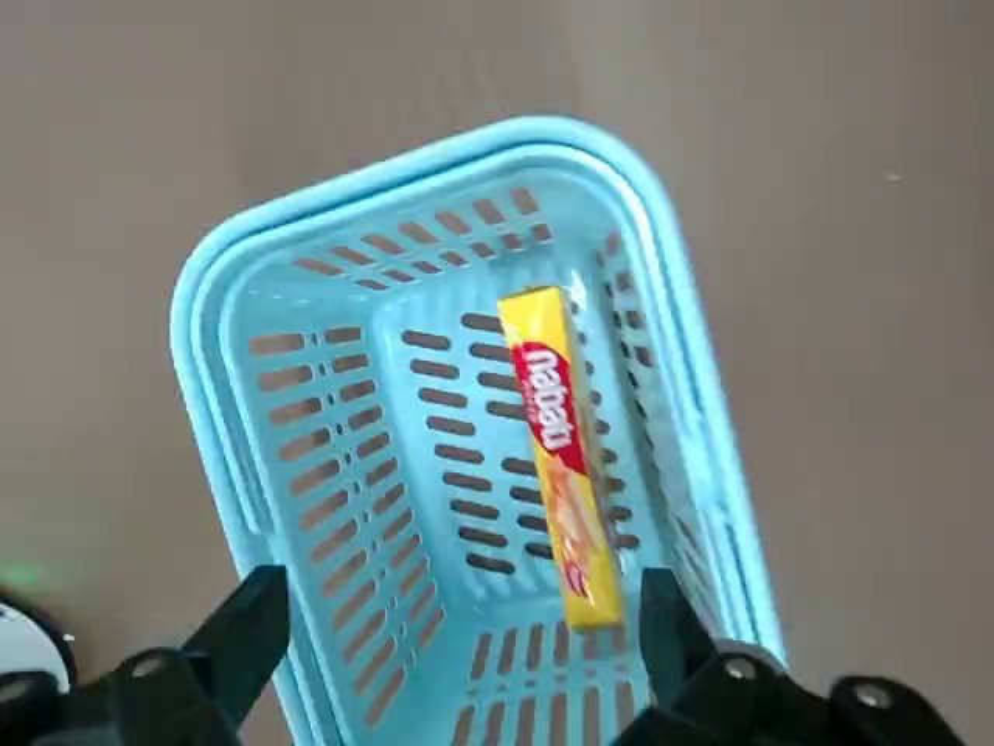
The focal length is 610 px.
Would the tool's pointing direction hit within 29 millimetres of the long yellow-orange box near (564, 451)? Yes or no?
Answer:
no
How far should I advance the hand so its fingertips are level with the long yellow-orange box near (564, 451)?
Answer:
7.3 inches
